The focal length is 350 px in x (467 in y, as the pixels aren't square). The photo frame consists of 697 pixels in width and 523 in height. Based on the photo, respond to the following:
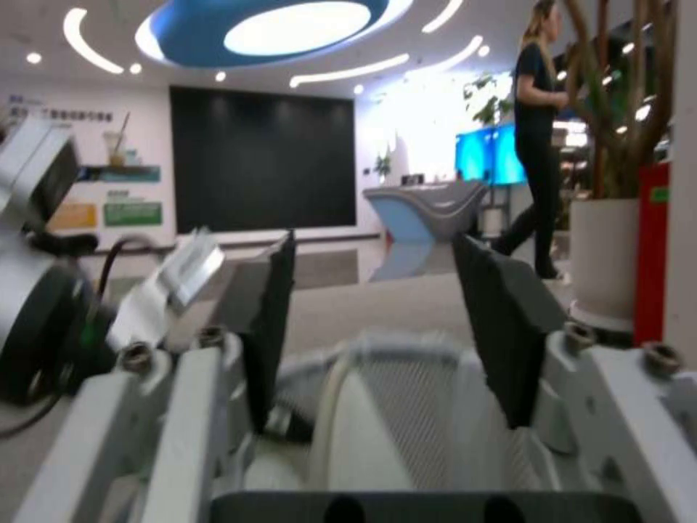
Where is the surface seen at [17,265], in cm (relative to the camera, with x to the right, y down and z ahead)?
(-18.0, 0.2, 19.0)

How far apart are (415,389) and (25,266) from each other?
0.790 ft

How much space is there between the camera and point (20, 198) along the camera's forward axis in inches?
7.92

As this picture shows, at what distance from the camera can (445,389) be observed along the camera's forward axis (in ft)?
0.786

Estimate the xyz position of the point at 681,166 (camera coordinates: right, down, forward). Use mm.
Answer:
(1112, -235, 1184)

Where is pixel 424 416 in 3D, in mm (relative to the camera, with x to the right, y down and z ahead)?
(52, 82, 248)

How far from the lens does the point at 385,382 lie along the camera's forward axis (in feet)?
0.866

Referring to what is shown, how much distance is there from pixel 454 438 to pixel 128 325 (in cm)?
21.1

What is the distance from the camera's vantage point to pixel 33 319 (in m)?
0.185

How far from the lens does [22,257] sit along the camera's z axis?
0.637 feet

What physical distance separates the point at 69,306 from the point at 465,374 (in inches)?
9.30

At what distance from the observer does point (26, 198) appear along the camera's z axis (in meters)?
0.202

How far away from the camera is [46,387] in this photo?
0.196 metres

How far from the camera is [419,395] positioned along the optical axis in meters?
0.251

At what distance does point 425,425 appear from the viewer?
24.8 centimetres
